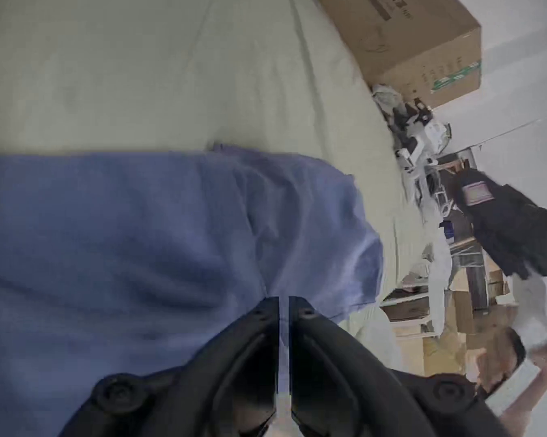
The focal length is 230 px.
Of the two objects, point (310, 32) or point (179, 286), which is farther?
point (310, 32)

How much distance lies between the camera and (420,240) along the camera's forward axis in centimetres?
59.0

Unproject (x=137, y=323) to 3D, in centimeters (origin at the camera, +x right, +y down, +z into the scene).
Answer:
(-7.9, 6.2, 11.1)

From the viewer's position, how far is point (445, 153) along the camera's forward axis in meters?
2.236

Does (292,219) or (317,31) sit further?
(317,31)

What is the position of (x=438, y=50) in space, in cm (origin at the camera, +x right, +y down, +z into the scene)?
(54.1, -55.2, 49.0)

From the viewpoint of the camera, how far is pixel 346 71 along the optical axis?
1.773 feet

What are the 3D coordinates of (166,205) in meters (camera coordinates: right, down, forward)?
(-0.069, -0.008, 0.139)

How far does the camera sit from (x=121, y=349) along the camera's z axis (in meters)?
0.099

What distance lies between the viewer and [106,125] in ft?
0.411

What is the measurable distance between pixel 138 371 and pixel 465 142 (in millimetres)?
3333

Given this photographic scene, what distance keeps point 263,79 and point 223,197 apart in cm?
18.7

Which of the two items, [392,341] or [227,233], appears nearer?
[227,233]

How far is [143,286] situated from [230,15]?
1.176ft

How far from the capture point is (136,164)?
5.22 inches

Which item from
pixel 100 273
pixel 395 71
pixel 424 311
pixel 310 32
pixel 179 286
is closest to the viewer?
pixel 100 273

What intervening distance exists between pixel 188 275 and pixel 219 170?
0.264 feet

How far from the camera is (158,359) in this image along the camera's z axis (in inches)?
4.38

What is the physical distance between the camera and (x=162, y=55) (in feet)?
0.536

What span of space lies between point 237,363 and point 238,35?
350mm

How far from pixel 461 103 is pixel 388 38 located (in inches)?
91.08

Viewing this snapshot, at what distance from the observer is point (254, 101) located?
0.235 meters

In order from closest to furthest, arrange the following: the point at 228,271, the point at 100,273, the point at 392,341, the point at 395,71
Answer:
the point at 100,273 → the point at 228,271 → the point at 392,341 → the point at 395,71
